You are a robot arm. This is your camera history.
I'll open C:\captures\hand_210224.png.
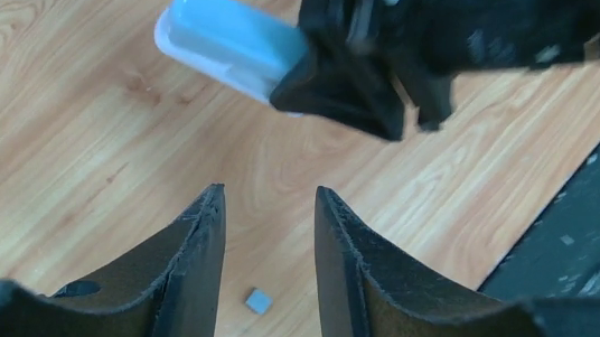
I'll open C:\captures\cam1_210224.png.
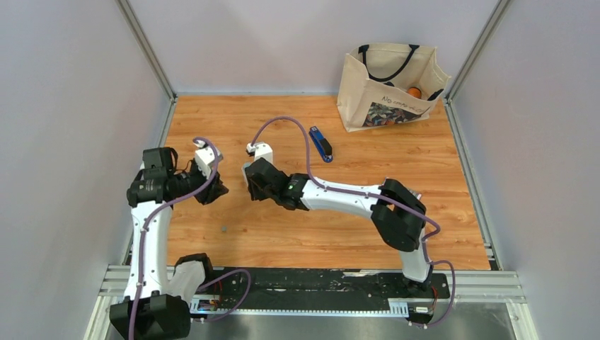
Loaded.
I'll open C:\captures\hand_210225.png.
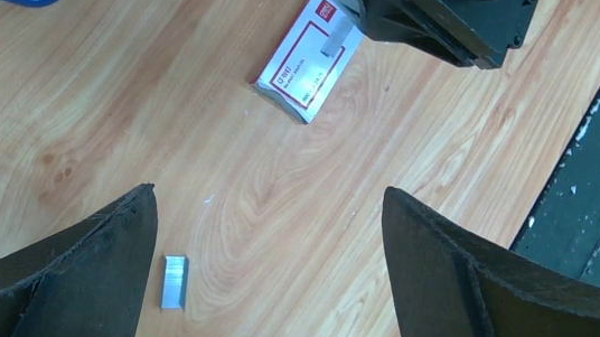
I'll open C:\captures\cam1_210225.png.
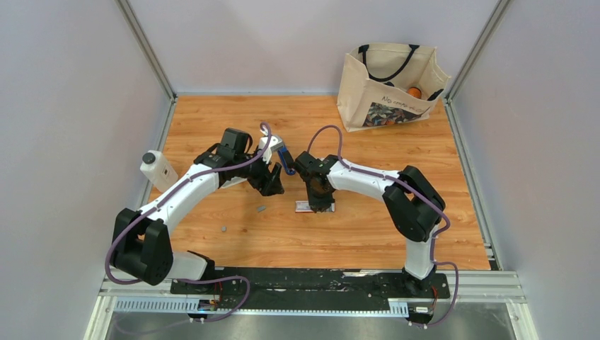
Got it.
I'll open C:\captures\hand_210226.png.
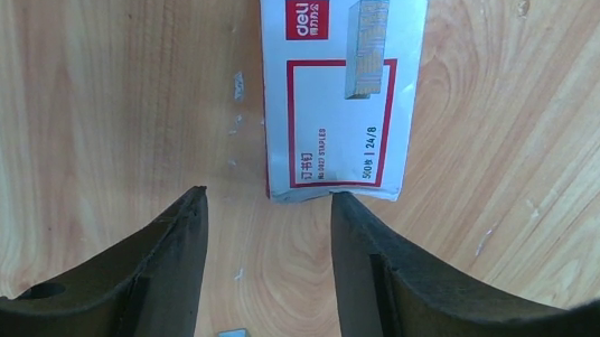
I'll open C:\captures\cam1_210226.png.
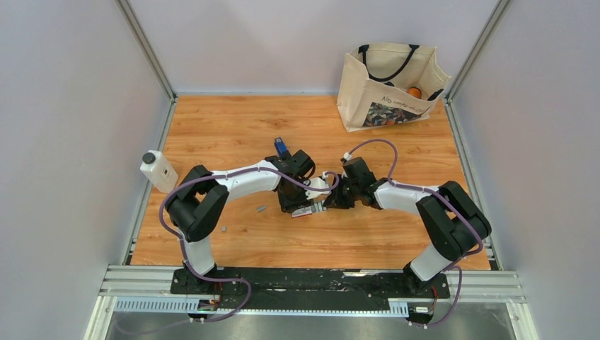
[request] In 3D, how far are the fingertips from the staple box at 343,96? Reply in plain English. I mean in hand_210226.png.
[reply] Distance is 4.4 centimeters.
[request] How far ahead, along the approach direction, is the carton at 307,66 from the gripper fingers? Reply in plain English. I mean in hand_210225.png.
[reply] Approx. 12.1 centimeters.
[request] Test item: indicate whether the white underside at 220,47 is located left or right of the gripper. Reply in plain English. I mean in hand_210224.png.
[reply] Looks like left.
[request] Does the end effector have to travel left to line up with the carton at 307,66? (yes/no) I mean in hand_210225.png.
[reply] no
